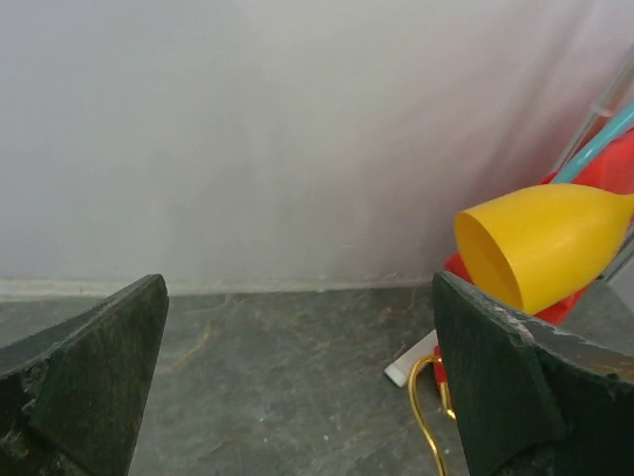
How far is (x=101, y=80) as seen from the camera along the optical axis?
1.421 ft

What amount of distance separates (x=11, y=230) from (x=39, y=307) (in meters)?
0.111

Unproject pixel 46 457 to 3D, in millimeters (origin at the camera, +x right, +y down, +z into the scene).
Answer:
(-47, 38, 78)

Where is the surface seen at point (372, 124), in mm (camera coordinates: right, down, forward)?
(64, -132, 530)

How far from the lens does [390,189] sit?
607mm

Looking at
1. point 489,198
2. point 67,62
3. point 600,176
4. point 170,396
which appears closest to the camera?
point 600,176

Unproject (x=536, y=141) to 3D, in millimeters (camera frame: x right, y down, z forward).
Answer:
(292, -129, 609)

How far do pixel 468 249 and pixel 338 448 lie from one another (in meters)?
0.328

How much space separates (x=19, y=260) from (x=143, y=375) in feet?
1.822

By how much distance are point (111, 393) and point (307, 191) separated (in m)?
0.486

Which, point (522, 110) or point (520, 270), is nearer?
point (520, 270)

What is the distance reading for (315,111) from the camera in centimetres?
50.4

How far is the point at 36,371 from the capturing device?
7.6 centimetres

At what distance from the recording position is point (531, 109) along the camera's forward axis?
1.872ft

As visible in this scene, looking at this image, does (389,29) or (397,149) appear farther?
(397,149)

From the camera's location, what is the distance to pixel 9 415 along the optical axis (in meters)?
0.068

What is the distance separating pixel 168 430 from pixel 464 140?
49.4 centimetres

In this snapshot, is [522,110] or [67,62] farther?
[522,110]

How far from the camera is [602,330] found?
2.606ft

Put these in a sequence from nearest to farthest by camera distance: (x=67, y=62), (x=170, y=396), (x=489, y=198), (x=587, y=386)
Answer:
1. (x=587, y=386)
2. (x=67, y=62)
3. (x=170, y=396)
4. (x=489, y=198)

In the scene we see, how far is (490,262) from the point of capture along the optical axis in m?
0.310

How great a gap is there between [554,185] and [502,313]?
24.8 cm

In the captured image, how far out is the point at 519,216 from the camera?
0.991 ft
